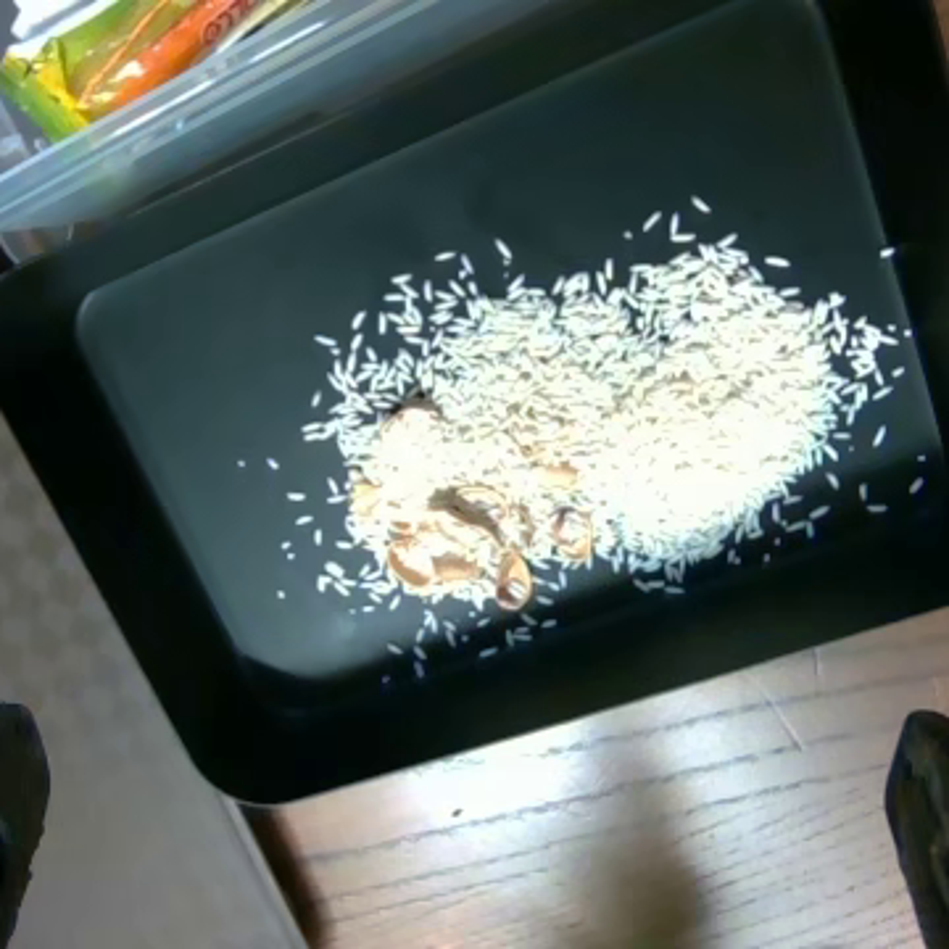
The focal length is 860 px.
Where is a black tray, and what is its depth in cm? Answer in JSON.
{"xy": [760, 104], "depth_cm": 24.3}
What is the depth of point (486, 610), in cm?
29.6
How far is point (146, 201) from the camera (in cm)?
25.9
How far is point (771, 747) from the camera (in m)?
0.304
